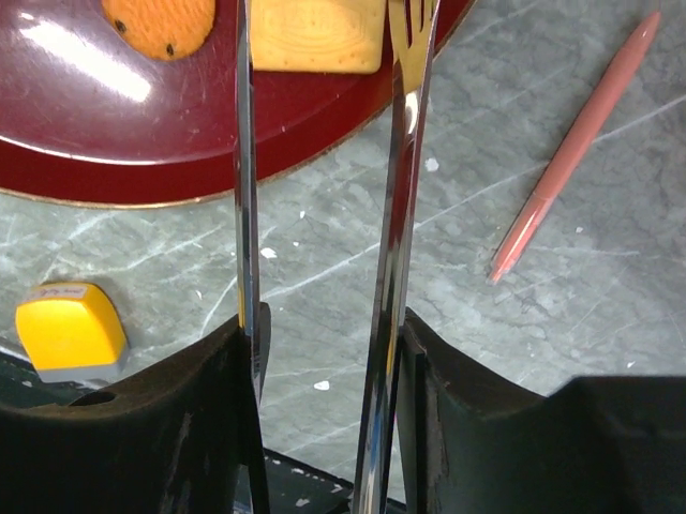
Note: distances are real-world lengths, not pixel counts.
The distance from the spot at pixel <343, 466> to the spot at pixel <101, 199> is 10.4 inches.
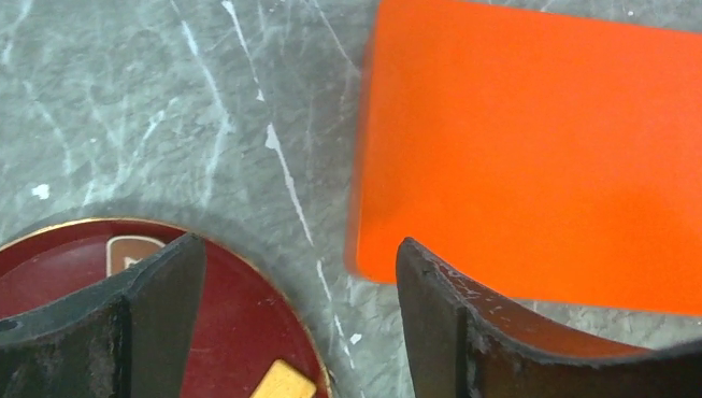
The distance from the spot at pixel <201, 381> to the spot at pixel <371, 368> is 4.8 inches.
